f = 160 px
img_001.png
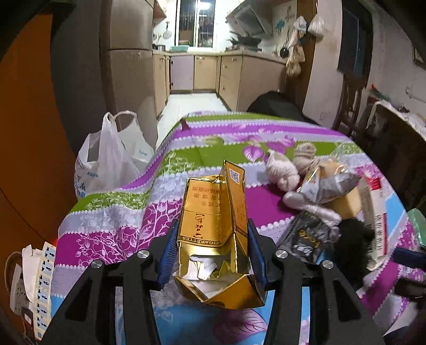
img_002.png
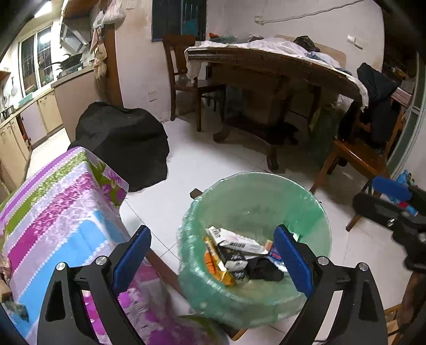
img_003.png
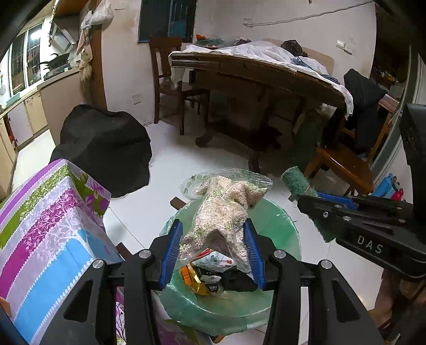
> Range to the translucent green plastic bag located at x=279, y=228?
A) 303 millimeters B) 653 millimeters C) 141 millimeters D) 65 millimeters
A
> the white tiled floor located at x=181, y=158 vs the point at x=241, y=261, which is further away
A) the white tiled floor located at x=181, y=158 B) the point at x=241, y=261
A
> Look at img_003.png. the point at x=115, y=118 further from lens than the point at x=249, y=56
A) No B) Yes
B
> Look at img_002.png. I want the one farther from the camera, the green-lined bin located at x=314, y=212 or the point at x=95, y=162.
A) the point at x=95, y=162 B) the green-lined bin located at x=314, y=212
A
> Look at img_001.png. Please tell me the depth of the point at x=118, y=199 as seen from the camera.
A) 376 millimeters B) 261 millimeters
B
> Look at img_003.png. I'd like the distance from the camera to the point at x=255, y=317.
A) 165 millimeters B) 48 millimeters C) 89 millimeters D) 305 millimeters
A
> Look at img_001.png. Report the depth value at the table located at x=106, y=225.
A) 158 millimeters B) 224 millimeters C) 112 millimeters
B
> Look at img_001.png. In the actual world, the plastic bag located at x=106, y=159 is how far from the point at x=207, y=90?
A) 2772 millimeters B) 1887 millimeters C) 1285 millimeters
A
